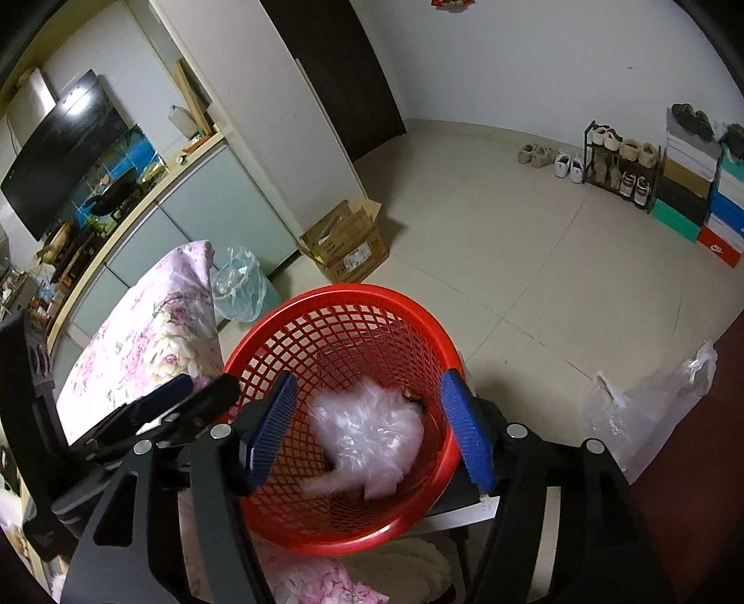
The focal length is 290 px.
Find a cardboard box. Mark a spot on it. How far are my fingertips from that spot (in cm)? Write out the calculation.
Where the fingertips would meet: pixel (371, 384), depth ≈ 12.9 cm
Cardboard box: pixel (344, 244), depth ≈ 105.5 cm
Ahead = object depth - fingertip depth = 105.5 - 12.9 = 92.6 cm
Right of the fingertips ≈ -9.3 cm
Down from the fingertips ≈ -26.7 cm
Straight-line distance = √(ahead² + right² + down²) = √(92.6² + (-9.3)² + (-26.7)²) = 96.8 cm
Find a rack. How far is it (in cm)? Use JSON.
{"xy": [593, 154], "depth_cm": 91.4}
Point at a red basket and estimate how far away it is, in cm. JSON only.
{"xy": [337, 334], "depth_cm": 26.7}
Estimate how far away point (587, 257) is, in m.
0.845
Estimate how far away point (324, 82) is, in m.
1.503
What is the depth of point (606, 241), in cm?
83.8
